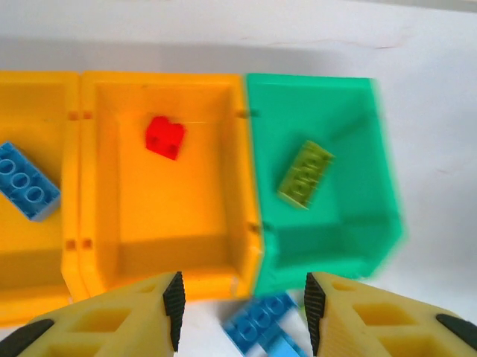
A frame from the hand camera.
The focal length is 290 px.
The span of the lime brick at column 306, row 174 from edge to edge is 0.03 m.
The span of the red brick at column 165, row 137 from edge to edge is 0.03 m.
End to end, the lime brick at column 306, row 174 spans about 0.07 m.
Between the blue brick at column 25, row 181 and the green bin, the lens is nearest to the blue brick.
